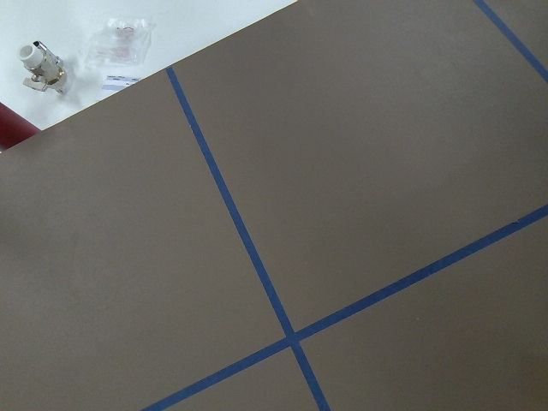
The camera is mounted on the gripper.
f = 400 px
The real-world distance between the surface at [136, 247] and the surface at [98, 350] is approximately 12.3 cm.
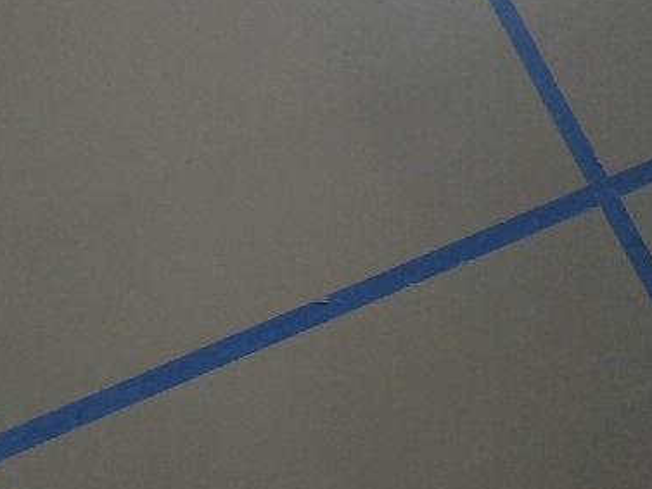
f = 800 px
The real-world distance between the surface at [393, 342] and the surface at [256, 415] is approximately 6.3 cm.
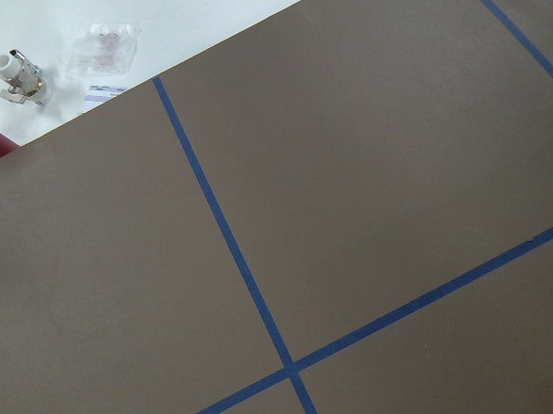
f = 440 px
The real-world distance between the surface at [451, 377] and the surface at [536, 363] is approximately 7.7 cm.
